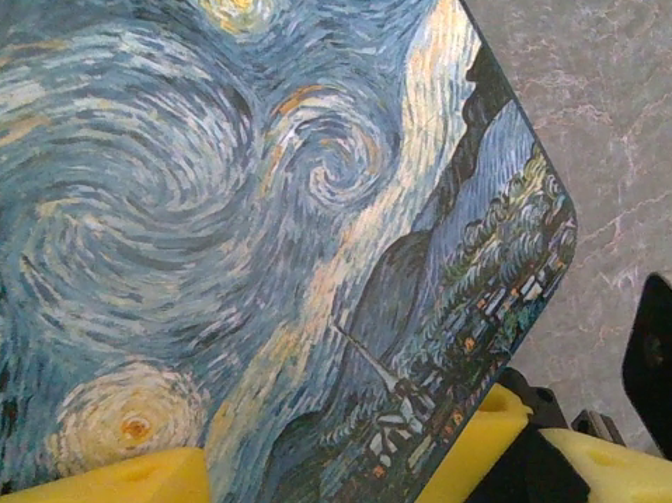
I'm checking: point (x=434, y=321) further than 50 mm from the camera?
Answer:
yes
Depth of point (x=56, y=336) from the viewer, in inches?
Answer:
3.3 in
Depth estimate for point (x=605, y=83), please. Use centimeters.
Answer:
27.7 cm
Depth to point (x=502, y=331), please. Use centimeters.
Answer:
13.5 cm
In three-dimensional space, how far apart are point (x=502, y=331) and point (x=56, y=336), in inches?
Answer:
3.8 in
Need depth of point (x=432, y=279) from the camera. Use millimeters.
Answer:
122 mm
